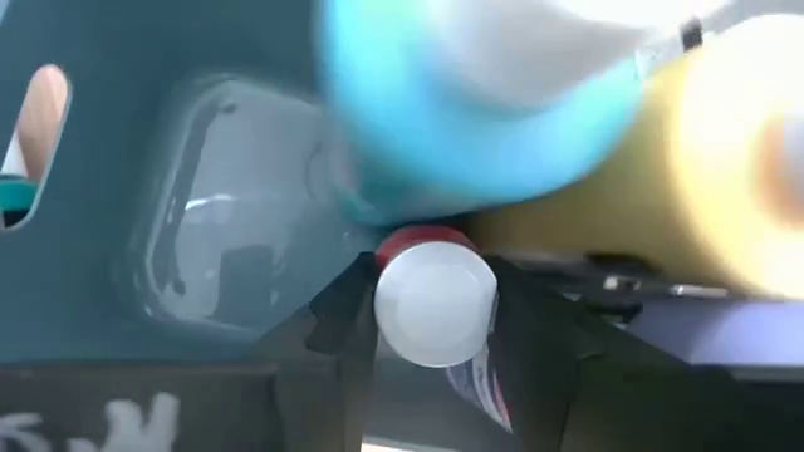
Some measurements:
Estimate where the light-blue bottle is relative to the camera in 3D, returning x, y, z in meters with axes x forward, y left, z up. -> 0.055, -0.012, 0.015
